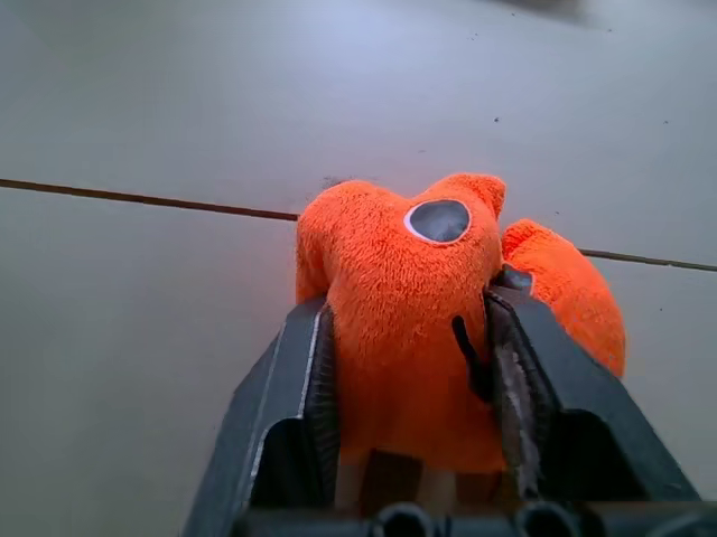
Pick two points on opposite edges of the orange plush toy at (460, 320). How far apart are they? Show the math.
Actual size ≈ 7.1 cm
Endpoints: (451, 176), (470, 472)
Apparent size = √((470 − 451)² + (472 − 176)²) = 297 px
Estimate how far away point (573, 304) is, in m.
0.096
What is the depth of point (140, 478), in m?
0.090
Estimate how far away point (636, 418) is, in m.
0.061
